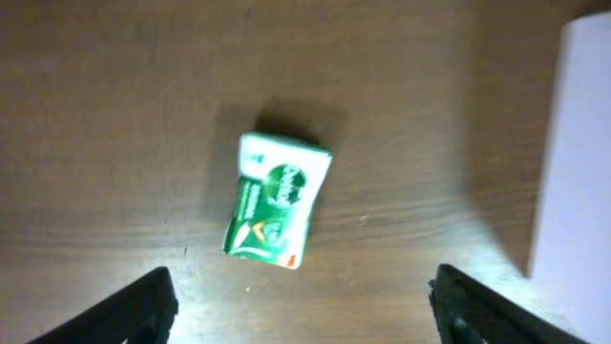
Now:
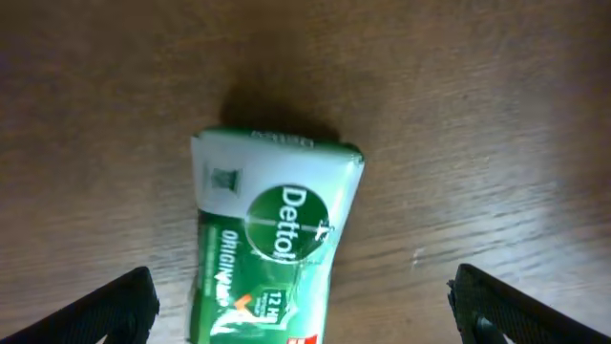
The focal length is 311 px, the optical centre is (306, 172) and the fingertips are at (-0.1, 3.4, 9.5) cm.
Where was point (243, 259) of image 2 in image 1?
[261, 201]
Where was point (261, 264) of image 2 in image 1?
[270, 205]
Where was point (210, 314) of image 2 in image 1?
[239, 232]
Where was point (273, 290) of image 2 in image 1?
[276, 221]
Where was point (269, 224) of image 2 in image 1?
[277, 183]
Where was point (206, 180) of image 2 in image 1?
[246, 158]
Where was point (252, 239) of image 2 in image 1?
[267, 191]
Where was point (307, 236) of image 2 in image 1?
[297, 192]
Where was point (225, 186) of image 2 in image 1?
[256, 162]
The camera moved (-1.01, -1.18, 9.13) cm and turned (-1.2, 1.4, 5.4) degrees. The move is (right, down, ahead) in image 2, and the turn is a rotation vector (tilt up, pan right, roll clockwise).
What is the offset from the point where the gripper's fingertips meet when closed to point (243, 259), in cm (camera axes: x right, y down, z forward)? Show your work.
Match in image 1: (261, 201)
Lens distortion: small
Corrected for the turn = (261, 201) rotated by (1.2, -1.4, -5.4) degrees = (256, 199)
Shift in y = 199 - 259 = -60 px
Pixels from centre = 199 - 172 = 27 px
Depth = (focal length × move down - pixels from centre × move ahead) / shift = (311 × (-1.18) - 27 × 9.13) / (-60) = (-366.98 - 246.51) / (-60) = -613.49 / (-60) = 10.2 cm
Right of the camera = (x - centre x) × depth / focal length = (243 - 306) × 10.2 / 311 = -2.1 cm
Down from the camera = (y - centre y) × depth / focal length = (259 - 172) × 10.2 / 311 = 2.9 cm
Offset = (right, down, depth) - fingertips = (-2.1, 2.9, 10.2) - (-0.1, 3.4, 9.5) = (-2.0, -0.5, 0.7) cm
Would closing now pinch that exact spot? maybe
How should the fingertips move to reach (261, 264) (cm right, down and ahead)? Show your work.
Match in image 1: (270, 205)
Lens distortion: small
Corrected for the turn = (270, 205) rotated by (1.2, -1.4, -5.4) degrees = (265, 202)
Shift in y = 202 - 264 = -62 px
Pixels from centre = 202 - 172 = 30 px
Depth = (focal length × move down - pixels from centre × move ahead) / shift = (311 × (-1.18) - 30 × 9.13) / (-62) = (-366.98 - 273.9) / (-62) = -640.88 / (-62) = 10.3 cm
Right of the camera = (x - centre x) × depth / focal length = (261 - 306) × 10.3 / 311 = -1.5 cm
Down from the camera = (y - centre y) × depth / focal length = (264 - 172) × 10.3 / 311 = 3.0 cm
Offset = (right, down, depth) - fingertips = (-1.5, 3.0, 10.3) - (-0.1, 3.4, 9.5) = (-1.4, -0.4, 0.8) cm
Would closing now pinch that exact spot? maybe
